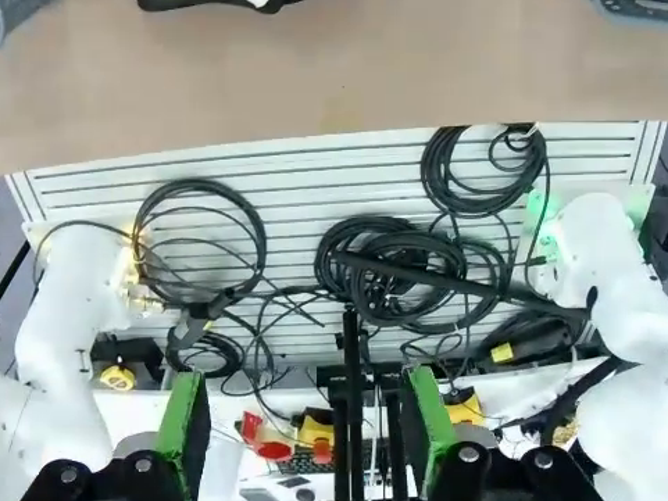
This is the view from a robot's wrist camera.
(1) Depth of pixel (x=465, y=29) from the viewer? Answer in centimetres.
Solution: Approx. 42.7 cm.
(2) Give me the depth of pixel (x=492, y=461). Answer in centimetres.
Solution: Approx. 10.3 cm.
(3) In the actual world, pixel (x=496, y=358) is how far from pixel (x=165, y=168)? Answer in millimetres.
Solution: Approx. 688 mm.
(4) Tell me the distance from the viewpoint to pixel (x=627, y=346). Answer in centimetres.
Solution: Approx. 56.8 cm.
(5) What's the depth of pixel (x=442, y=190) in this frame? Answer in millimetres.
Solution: Approx. 707 mm.
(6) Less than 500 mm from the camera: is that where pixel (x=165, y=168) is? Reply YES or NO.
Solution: NO.
